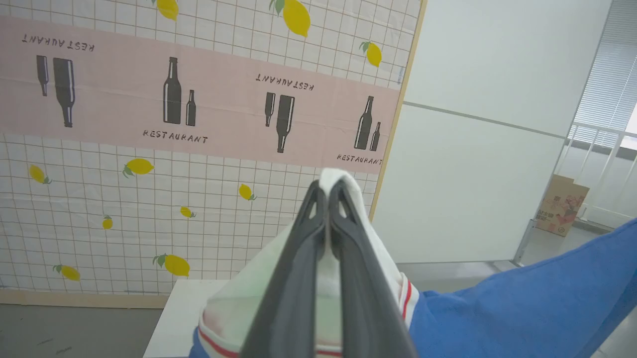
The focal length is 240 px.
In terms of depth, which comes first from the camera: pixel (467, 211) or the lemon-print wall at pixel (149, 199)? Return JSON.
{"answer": "lemon-print wall at pixel (149, 199)"}
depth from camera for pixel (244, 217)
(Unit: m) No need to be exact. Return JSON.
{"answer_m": 0.83}
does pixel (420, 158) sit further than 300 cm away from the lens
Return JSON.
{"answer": false}
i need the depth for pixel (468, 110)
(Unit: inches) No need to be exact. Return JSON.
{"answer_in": 43}
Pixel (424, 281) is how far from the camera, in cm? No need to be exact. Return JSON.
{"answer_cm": 131}
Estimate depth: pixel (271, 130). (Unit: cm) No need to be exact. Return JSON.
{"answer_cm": 76}
